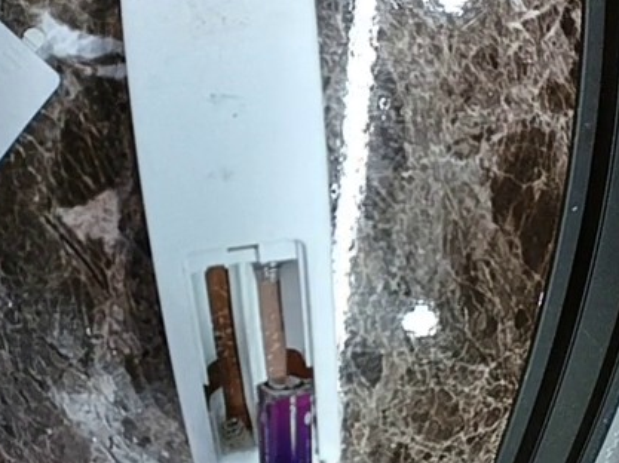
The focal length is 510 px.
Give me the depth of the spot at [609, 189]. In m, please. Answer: 0.140 meters.
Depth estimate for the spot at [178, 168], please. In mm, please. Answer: 89 millimeters.
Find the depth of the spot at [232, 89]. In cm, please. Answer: 8.7 centimeters.
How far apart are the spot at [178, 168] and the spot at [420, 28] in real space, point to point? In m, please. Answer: 0.067 meters.
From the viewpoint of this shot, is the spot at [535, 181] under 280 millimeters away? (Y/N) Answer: Y.
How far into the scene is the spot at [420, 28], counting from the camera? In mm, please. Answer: 113 millimeters.
